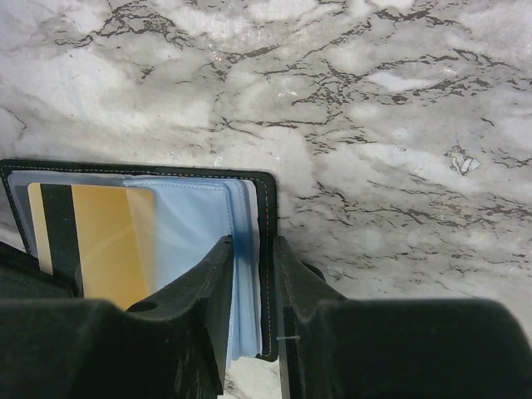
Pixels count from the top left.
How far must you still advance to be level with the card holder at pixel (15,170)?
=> In the pointing direction, the distance still to close between the jaws and the card holder at pixel (15,170) is 1.7 inches.
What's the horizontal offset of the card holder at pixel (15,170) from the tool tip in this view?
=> For the fingers to line up with the card holder at pixel (15,170), the hand should shift 5.1 inches left.
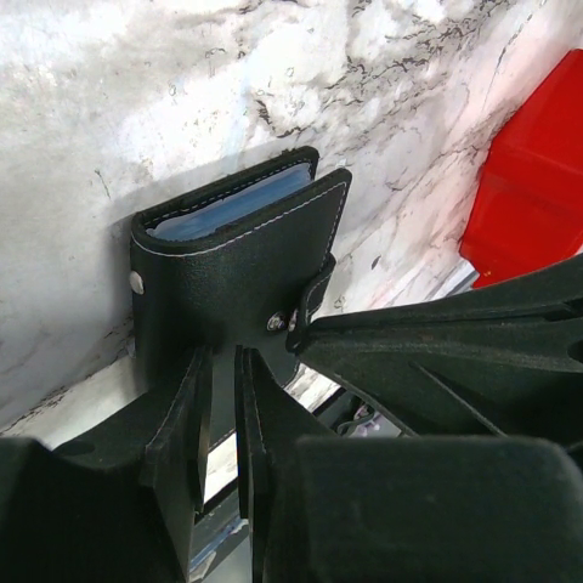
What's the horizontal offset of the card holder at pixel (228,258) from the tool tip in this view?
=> For the fingers to line up with the card holder, the hand should shift 0.1 inches right.
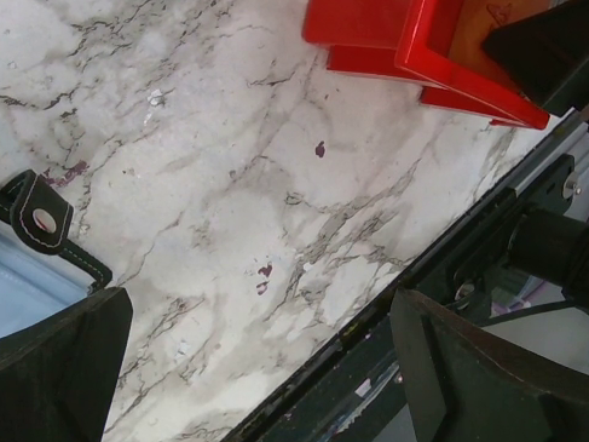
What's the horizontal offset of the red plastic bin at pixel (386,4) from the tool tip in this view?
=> For the fingers to line up with the red plastic bin, the hand should shift 2.1 inches right.
